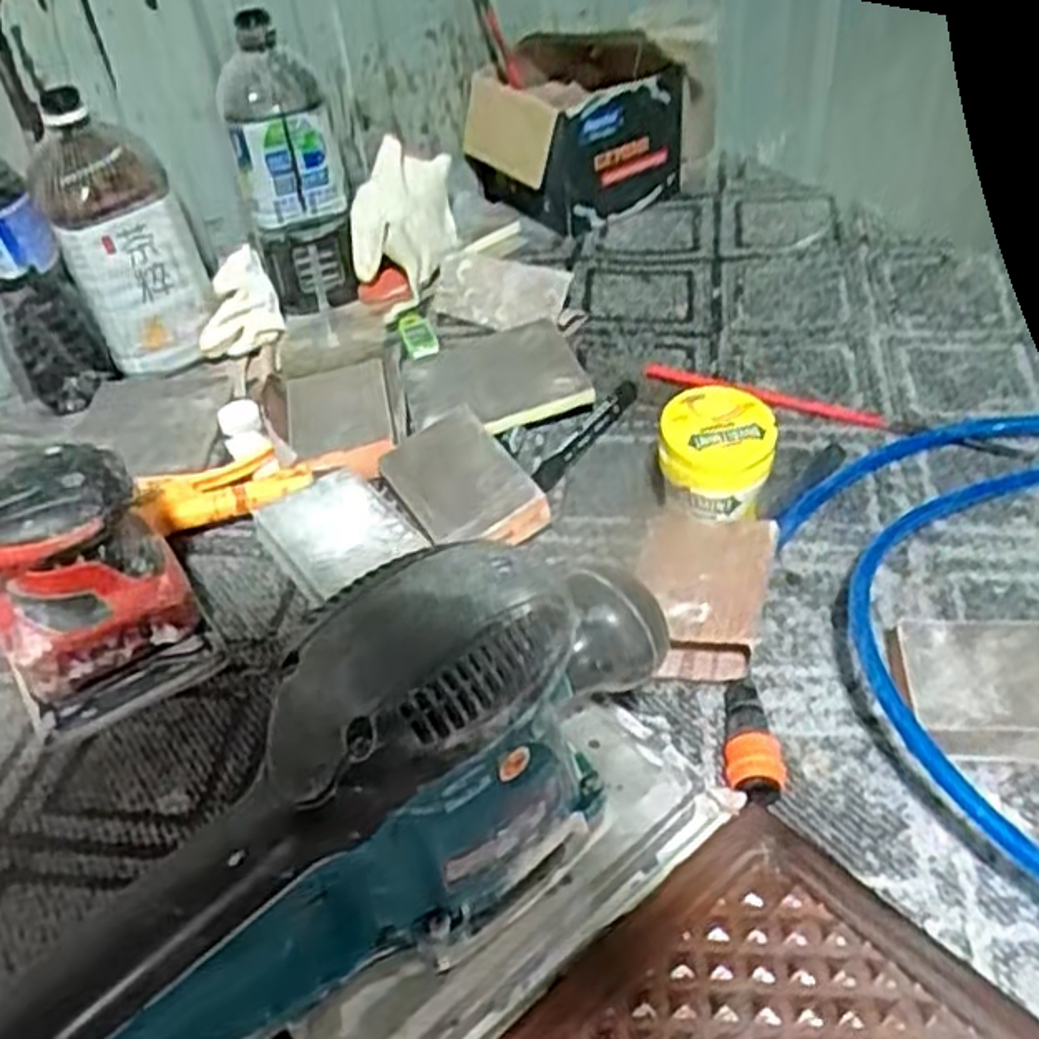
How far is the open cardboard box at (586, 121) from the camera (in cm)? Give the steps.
Edge pixels: (464, 134), (683, 134)
Actual size ≈ 19.0 cm
Size in the image = 683 − 464 = 219 px
Focal length ≈ 1030 px
Distance = focal length × actual size ÷ size in the image = 1030 × 19.0 ÷ 219 = 89.4 cm
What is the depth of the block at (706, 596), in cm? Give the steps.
Edge pixels: (706, 520), (706, 682)
Actual size ≈ 8.9 cm
Size in the image = 682 − 520 = 162 px
Distance = focal length × actual size ÷ size in the image = 1030 × 8.9 ÷ 162 = 56.6 cm
